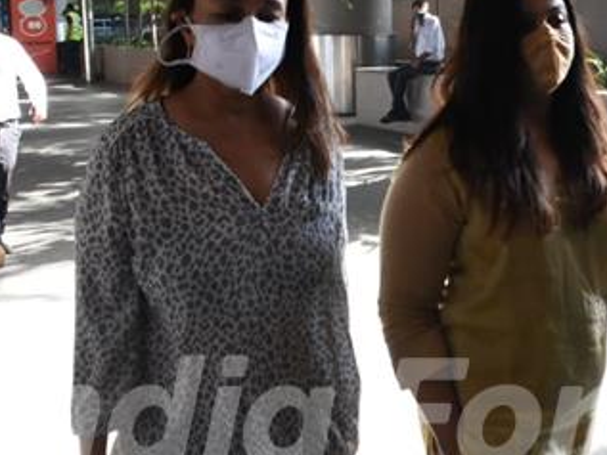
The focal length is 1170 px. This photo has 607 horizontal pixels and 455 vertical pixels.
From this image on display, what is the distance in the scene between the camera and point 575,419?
2329 millimetres

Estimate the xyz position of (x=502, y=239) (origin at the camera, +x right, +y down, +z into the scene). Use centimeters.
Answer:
(38, 2, 224)

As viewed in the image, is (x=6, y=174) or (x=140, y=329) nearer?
(x=140, y=329)

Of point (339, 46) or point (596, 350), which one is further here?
point (339, 46)

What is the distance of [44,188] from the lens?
11.4 metres

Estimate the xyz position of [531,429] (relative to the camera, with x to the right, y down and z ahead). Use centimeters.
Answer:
(44, 39, 224)

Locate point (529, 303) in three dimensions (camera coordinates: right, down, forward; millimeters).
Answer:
(438, 147, 2247)

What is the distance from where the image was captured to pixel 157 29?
229 centimetres

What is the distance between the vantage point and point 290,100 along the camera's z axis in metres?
2.34

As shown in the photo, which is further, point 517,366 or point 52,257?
point 52,257

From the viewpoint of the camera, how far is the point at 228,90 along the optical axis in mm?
2252

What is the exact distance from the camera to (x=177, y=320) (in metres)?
2.12

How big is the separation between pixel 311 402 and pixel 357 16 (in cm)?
1528

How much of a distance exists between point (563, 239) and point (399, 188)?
0.34 meters

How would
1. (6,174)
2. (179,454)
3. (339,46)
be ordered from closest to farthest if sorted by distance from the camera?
(179,454)
(6,174)
(339,46)

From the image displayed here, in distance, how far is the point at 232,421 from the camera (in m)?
2.10

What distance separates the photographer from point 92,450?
2.20 metres

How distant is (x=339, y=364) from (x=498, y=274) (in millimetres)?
351

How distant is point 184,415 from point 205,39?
688 mm

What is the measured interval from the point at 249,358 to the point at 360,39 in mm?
15219

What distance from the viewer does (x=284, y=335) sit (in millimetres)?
2151

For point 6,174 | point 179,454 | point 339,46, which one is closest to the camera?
point 179,454

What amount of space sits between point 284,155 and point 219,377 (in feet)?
1.41
